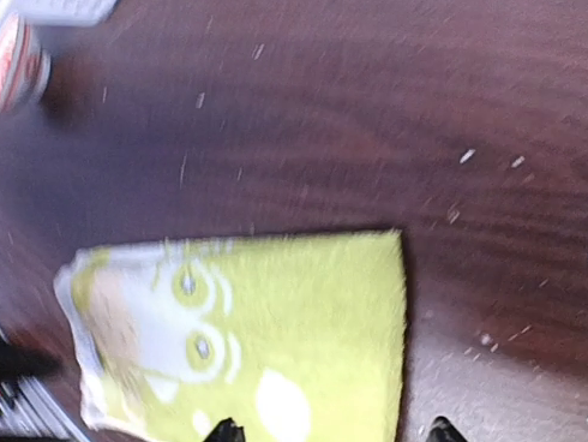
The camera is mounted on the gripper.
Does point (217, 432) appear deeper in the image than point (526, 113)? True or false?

False.

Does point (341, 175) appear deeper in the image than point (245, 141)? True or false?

False.

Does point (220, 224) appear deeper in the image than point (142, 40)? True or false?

False.

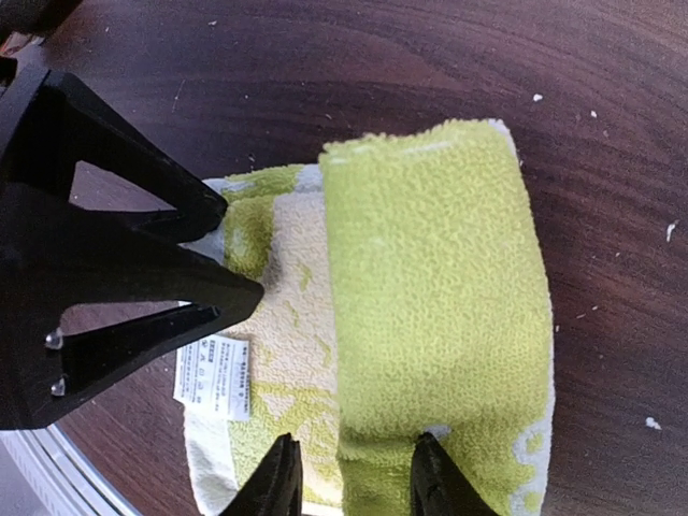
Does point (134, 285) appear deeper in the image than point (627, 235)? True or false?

False.

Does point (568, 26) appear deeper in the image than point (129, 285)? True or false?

True.

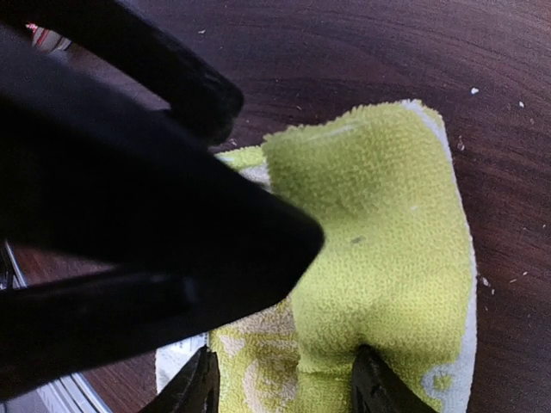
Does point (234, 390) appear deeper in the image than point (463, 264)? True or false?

True.

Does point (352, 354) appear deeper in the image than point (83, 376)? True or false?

False.

